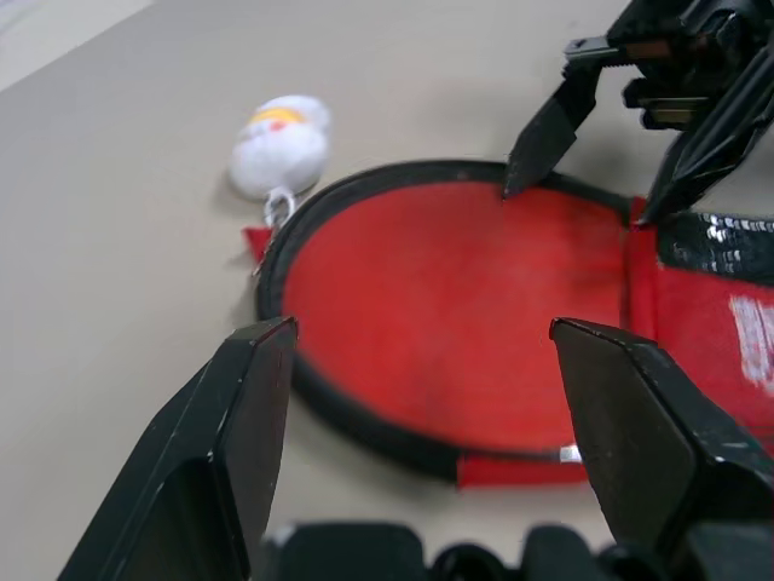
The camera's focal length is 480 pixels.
From this photo, how wide is the charm (cm)?
Answer: 5.2
